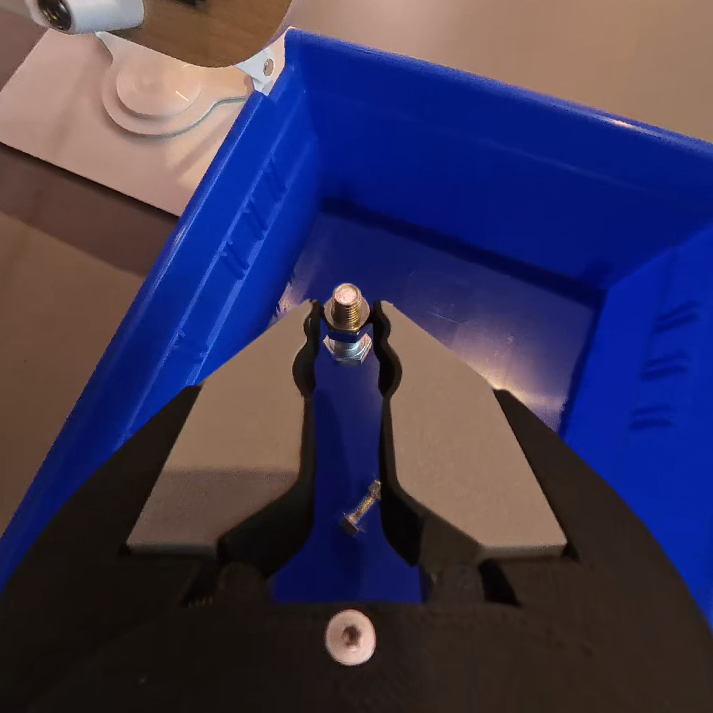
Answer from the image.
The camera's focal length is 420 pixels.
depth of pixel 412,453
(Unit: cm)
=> Around 8.0 cm.
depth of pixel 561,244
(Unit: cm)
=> Around 23.7 cm.
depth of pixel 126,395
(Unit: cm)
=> Around 16.5 cm.
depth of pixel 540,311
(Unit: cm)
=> Around 25.5 cm.
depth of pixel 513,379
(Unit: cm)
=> Around 24.7 cm.
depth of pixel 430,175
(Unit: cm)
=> Around 22.8 cm.
